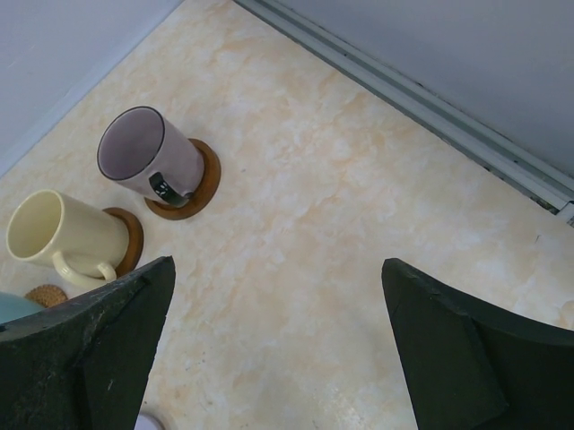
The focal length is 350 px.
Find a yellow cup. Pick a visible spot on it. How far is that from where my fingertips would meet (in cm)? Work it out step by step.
Where the fingertips would meet: pixel (278, 265), depth ≈ 14.9 cm
Yellow cup: pixel (76, 235), depth ≈ 36.6 cm
Forward = object depth - fingertip depth = 36.6 - 14.9 = 21.7 cm
Right of the fingertips ≈ -21.7 cm
Down from the fingertips ≈ -0.2 cm
Distance = √(forward² + right² + down²) = √(21.7² + (-21.7)² + (-0.2)²) = 30.7 cm
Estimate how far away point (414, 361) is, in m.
0.116
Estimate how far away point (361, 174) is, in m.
0.375
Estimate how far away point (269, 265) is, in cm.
37.5
